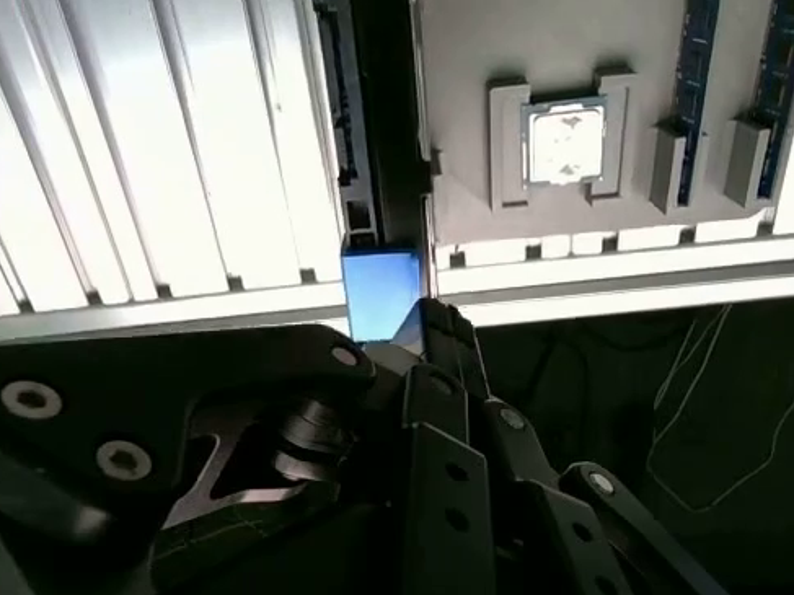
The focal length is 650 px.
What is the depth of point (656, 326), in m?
1.31
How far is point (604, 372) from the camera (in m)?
1.37
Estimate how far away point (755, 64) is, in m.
0.28
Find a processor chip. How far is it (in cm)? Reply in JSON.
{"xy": [564, 129], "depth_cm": 28.4}
